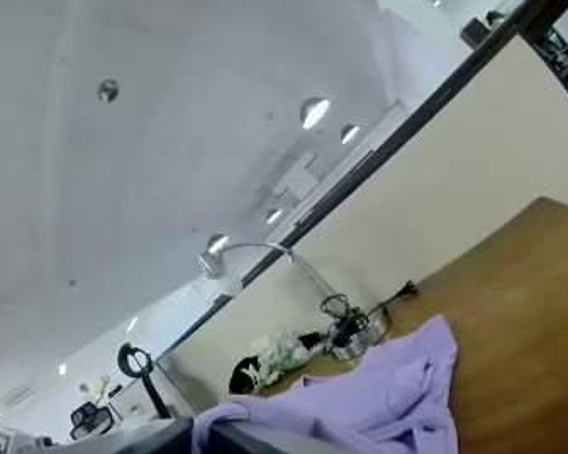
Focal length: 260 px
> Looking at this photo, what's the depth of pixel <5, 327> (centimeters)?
223.8 centimeters.
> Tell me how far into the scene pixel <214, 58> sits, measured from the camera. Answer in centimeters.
307.8 centimeters.
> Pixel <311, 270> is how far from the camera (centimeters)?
56.0 centimeters.
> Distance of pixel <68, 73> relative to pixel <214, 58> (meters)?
1.773 meters.
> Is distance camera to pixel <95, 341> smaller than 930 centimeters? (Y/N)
Y.
